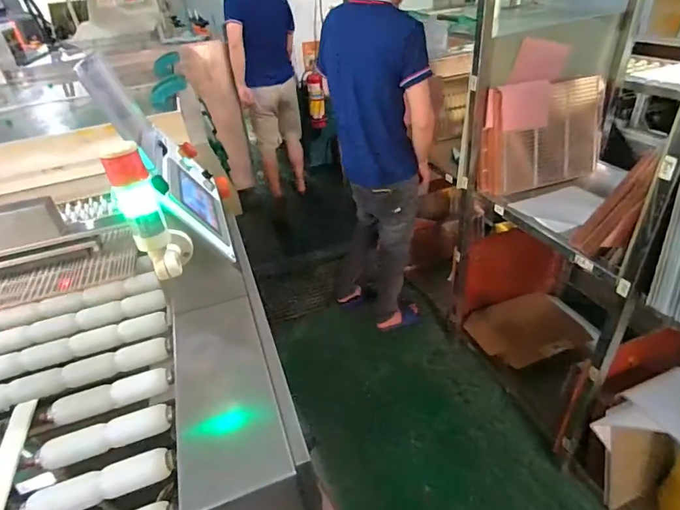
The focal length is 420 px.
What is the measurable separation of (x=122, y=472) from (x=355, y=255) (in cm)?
179.0

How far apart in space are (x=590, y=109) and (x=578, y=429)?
3.735 feet

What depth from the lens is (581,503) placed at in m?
1.398

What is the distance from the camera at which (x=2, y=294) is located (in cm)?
102.1

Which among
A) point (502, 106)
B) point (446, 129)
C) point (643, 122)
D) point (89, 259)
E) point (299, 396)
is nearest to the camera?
point (89, 259)

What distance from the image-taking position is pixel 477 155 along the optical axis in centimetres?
146.7

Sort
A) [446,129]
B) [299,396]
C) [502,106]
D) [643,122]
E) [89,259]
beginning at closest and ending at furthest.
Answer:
1. [89,259]
2. [502,106]
3. [643,122]
4. [299,396]
5. [446,129]

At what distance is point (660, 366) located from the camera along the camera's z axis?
130.5 centimetres

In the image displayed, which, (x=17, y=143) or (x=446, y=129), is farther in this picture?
(x=446, y=129)

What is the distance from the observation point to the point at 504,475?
1.481 meters

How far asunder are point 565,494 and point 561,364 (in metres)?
0.463

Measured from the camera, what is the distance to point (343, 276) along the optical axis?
234.4 centimetres

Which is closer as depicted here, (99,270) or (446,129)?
(99,270)

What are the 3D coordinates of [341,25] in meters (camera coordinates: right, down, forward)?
(0.006, -0.789, 1.434)

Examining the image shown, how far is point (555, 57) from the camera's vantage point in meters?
1.366

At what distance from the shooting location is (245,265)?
0.927 m

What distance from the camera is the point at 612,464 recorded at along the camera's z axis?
130.2 cm

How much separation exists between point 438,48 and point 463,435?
169.7cm

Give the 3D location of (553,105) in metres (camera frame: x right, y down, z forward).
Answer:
(0.773, -0.543, 1.512)

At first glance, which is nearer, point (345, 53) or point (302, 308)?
point (345, 53)

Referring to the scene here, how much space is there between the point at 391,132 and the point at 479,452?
123.4 centimetres

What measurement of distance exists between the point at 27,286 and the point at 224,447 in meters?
0.679

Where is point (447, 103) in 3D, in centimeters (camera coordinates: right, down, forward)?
(58.8, -83.1, 228.2)
